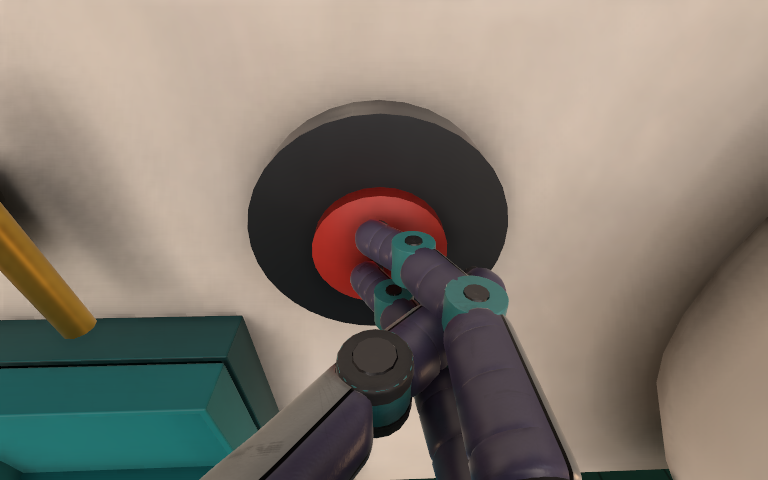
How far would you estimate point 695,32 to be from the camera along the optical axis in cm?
11.0

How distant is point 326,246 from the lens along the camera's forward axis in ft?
0.412

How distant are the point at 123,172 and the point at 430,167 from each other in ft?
0.416

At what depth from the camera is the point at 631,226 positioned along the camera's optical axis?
0.160 metres

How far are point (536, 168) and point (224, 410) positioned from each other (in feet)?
0.629

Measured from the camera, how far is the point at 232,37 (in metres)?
0.106

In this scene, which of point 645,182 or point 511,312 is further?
point 511,312

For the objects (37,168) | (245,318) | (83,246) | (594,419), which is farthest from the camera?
(594,419)

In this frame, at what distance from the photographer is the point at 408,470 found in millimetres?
352

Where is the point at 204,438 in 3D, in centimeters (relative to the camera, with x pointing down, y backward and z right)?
(12.9, -20.7, -11.7)

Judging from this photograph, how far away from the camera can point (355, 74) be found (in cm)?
11.4

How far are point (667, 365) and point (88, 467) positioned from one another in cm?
41.4

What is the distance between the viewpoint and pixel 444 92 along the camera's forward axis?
119 mm

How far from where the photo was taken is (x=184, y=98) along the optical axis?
4.61 inches

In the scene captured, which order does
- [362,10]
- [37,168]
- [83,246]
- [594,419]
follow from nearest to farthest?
[362,10] → [37,168] → [83,246] → [594,419]

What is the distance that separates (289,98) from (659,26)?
0.131 metres

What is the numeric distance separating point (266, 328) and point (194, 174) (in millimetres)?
104

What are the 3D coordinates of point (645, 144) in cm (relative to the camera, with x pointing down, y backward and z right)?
(-4.0, -13.4, 11.0)

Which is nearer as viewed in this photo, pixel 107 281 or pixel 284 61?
pixel 284 61

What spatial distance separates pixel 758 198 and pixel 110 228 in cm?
30.8

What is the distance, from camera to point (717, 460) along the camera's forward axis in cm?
16.1

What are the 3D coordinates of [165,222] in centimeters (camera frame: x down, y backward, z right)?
(-0.8, -14.9, -10.2)

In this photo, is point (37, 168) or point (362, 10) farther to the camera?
point (37, 168)
